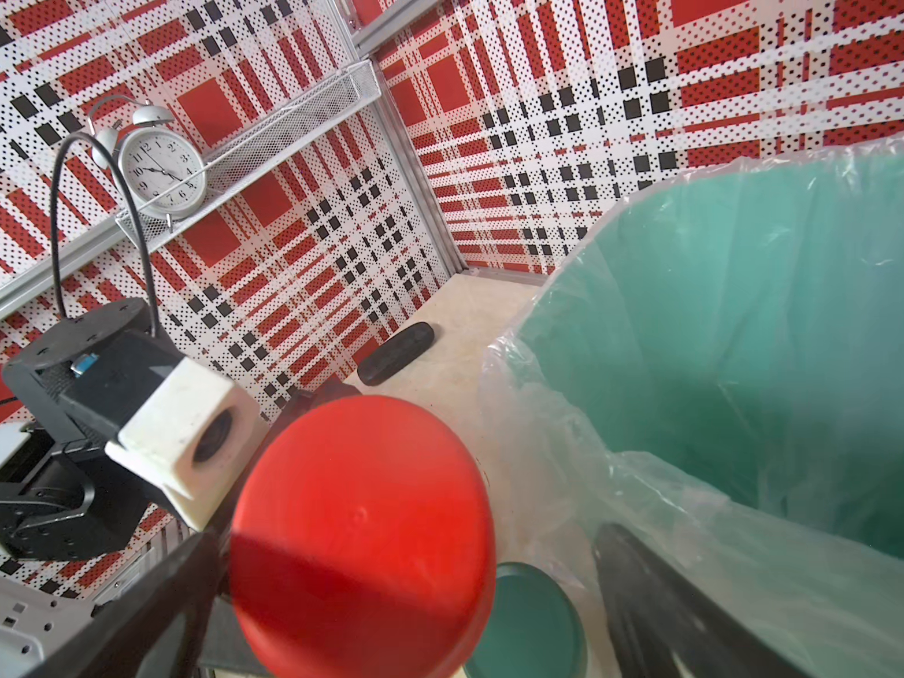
the red lid at pixel column 362, row 550 target offset from the fingertips	0.009 metres left / 0.013 metres up / 0.006 metres back.
